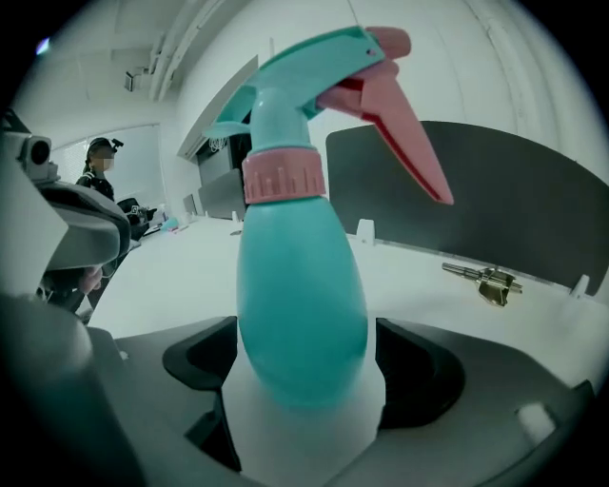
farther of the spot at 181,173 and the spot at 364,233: spot at 181,173
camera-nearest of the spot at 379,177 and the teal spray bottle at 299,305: teal spray bottle at 299,305
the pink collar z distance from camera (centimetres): 6.3
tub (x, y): no tub in view
